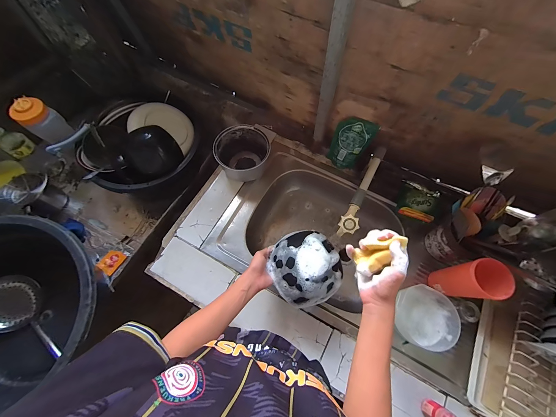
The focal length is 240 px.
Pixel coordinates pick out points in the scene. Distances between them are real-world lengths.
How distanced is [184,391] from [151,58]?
1.295 meters

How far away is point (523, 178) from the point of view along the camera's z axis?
0.623m

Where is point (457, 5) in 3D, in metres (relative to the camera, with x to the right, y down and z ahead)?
(0.289, -0.327, 0.380)

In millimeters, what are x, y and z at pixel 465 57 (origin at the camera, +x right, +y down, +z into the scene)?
(347, -281, 438)

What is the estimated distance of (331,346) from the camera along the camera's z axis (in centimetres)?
61.8

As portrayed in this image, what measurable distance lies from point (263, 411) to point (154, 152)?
77.5cm

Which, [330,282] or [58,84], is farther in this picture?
[58,84]

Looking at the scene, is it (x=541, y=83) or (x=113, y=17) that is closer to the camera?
(x=541, y=83)

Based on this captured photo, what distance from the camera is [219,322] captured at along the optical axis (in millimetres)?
456

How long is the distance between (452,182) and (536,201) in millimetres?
197

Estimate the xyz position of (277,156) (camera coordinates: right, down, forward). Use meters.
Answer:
(-0.002, -0.188, 0.852)

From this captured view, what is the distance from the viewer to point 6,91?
3.086 feet

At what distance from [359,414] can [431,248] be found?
0.526 meters

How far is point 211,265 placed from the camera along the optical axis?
699 mm

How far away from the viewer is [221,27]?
0.667 meters

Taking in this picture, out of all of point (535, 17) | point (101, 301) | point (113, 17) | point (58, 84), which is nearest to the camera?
point (535, 17)

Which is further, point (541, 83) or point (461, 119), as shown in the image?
point (461, 119)

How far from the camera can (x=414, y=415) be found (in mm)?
561

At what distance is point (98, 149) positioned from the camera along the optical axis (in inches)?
31.17

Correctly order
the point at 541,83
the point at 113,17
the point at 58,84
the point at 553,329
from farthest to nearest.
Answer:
the point at 58,84 > the point at 113,17 > the point at 553,329 > the point at 541,83

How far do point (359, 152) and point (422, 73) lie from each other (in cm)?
29.0

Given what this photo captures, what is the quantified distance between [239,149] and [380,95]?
46.4cm

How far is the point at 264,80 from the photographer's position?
782 millimetres
